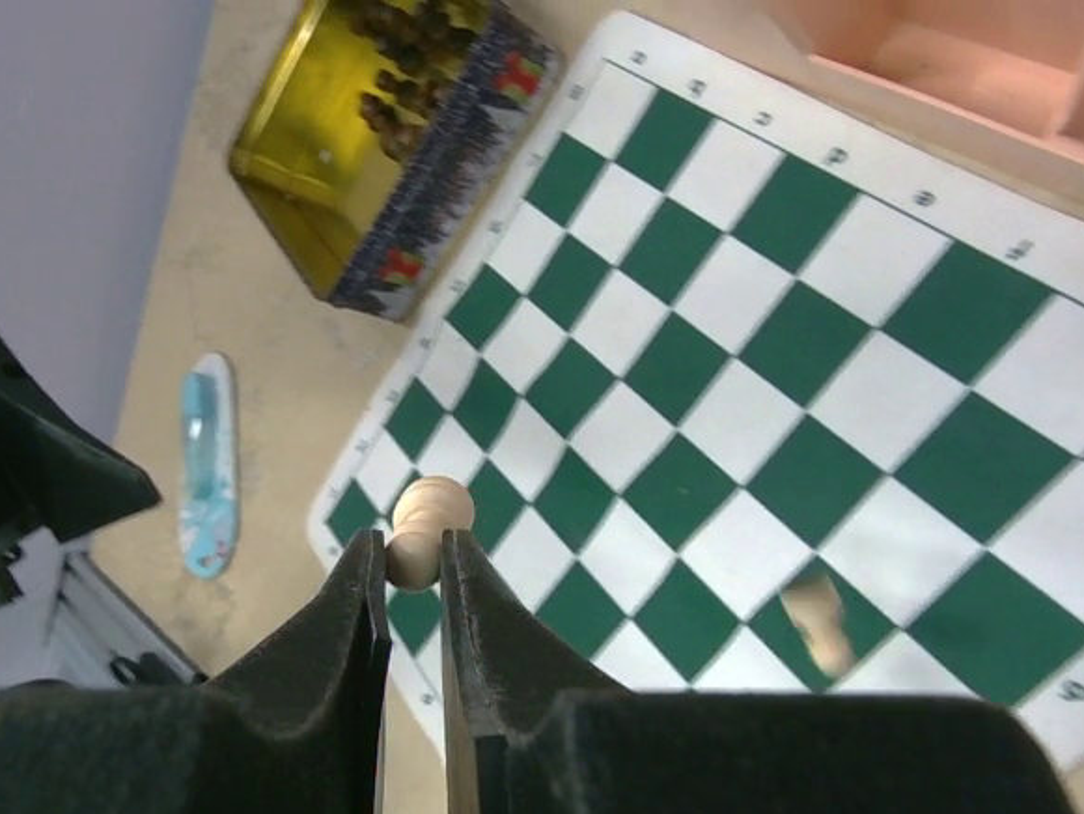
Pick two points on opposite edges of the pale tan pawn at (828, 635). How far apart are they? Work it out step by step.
Actual size ≈ 3.4 cm
Edge pixels: (800, 579), (846, 671)
Size in the image = √((846 − 800)² + (671 − 579)²) = 103 px
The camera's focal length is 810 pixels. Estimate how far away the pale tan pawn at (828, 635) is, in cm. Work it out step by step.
Distance = focal length × actual size / size in the image = 810 × 3.4 / 103 = 26.7 cm
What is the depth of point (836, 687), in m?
0.280
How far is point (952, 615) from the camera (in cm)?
25.9
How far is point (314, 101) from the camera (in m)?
0.521
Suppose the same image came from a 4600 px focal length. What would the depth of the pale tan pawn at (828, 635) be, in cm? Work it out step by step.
Distance = focal length × actual size / size in the image = 4600 × 3.4 / 103 = 151.8 cm
